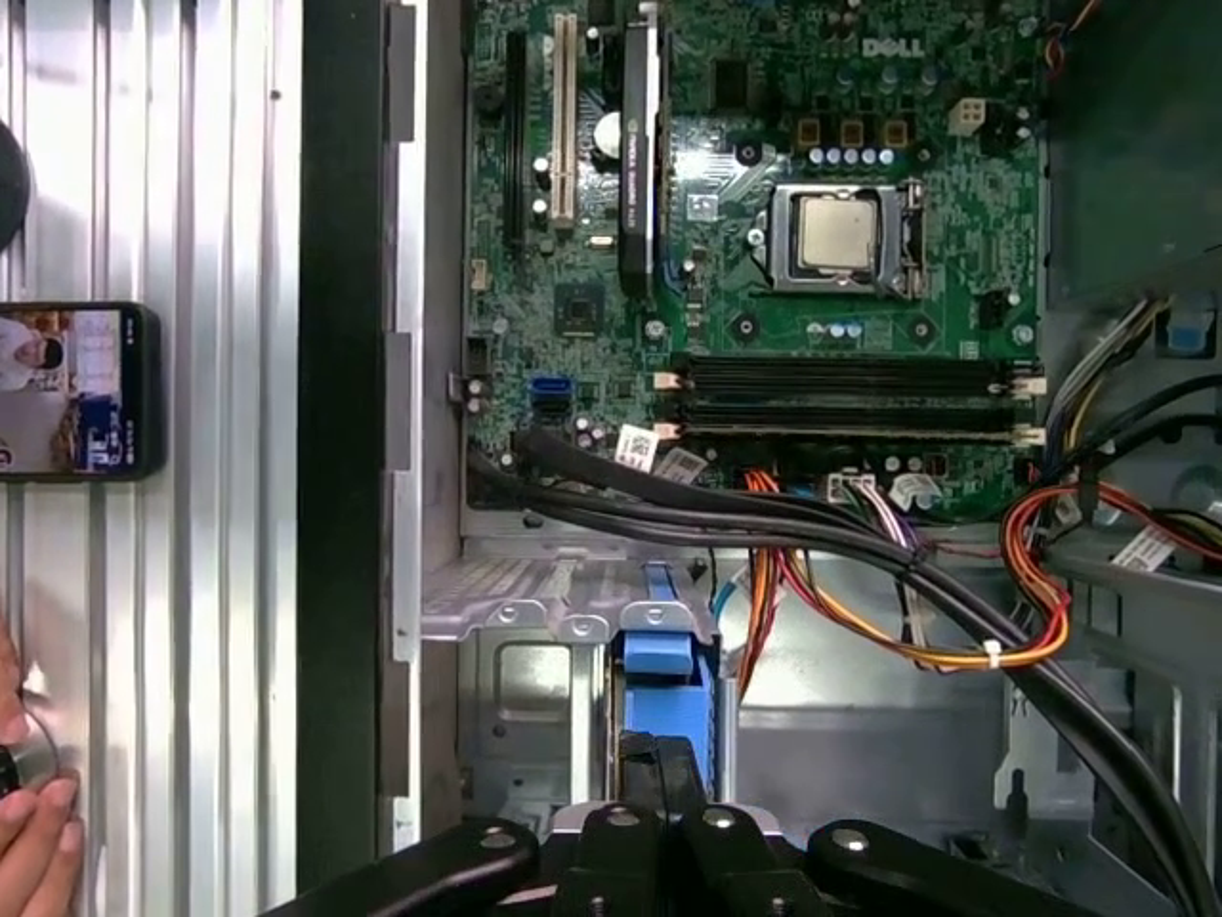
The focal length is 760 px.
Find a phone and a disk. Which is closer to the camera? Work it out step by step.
Phone: pixel (79, 390), depth ≈ 33.2 cm
Disk: pixel (659, 671), depth ≈ 18.2 cm
Compare the depths: 18.2 < 33.2
Answer: disk
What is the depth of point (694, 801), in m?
0.127
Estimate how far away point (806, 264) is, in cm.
31.4
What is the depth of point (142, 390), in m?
0.331
